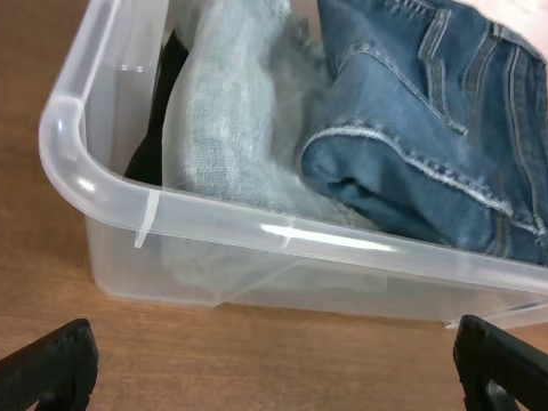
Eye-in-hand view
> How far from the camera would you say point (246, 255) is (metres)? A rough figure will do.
0.15 m.
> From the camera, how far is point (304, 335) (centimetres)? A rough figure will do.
Point (304, 335) sits about 25 cm away.
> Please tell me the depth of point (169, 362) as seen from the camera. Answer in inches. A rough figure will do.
Its depth is about 8 in.
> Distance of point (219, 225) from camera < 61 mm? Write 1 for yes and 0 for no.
0
